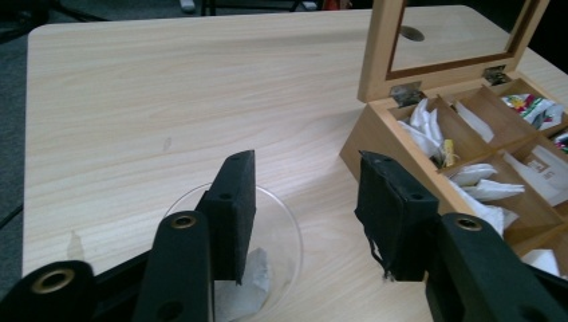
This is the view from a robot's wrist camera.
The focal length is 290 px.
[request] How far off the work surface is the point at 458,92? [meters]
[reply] It's 0.074 metres up.
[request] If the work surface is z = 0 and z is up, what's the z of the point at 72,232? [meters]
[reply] Its height is 0.000 metres.
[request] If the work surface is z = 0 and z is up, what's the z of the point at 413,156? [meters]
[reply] Its height is 0.074 metres.
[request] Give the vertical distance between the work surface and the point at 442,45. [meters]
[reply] It's 0.103 metres up.
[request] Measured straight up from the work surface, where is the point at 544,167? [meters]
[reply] It's 0.061 metres up.
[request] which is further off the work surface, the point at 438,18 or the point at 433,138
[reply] It's the point at 438,18.
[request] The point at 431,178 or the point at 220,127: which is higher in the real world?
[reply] The point at 431,178 is higher.
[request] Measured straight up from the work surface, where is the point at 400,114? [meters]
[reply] It's 0.065 metres up.
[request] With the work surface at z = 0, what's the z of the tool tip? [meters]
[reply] The tips are 0.139 metres up.
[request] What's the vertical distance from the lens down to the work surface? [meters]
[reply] It's 0.231 metres up.
